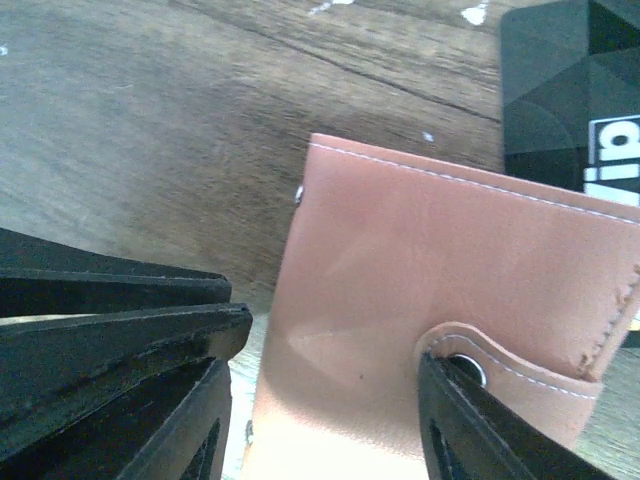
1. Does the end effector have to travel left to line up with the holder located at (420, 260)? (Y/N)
N.
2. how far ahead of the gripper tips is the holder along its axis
0.3 in.
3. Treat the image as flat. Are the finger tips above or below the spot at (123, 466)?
Above.
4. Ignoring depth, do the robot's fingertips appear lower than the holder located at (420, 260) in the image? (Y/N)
Y.
